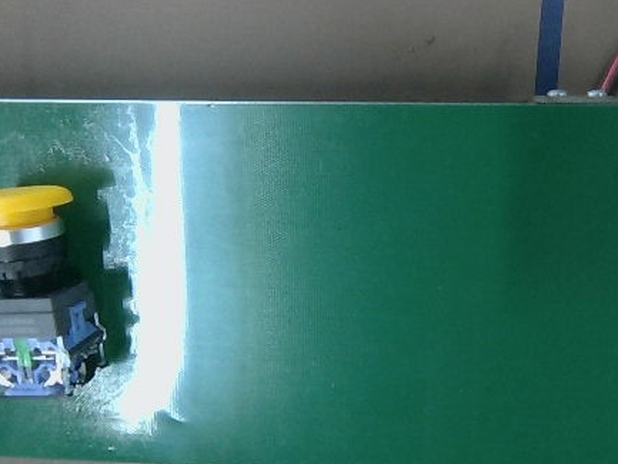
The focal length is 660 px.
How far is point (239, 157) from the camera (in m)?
0.256
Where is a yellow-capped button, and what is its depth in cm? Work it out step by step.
Position in the image: (22, 206)
Opposite edges: (12, 189), (16, 227)
Span in the image = √((16 - 12)² + (227 - 189)²) = 38 px
Actual span ≈ 1.5 cm
Depth = focal length · actual span / span in the image = 660 · 1.5 / 38 = 26.1 cm
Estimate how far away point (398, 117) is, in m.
0.248
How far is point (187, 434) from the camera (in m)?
0.275
